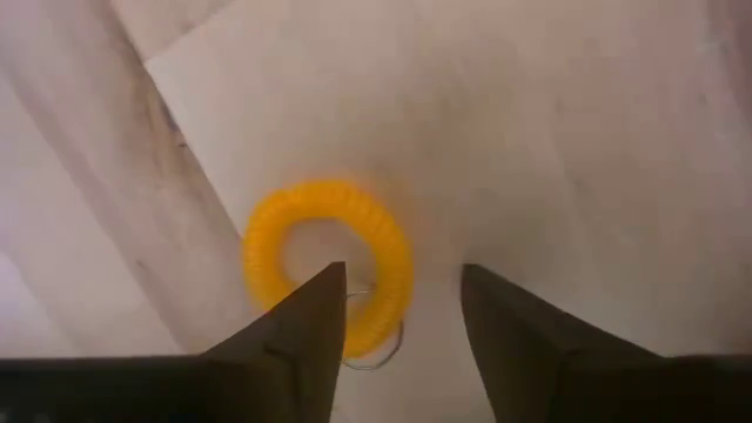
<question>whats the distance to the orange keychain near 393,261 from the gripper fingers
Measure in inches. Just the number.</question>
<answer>0.3</answer>
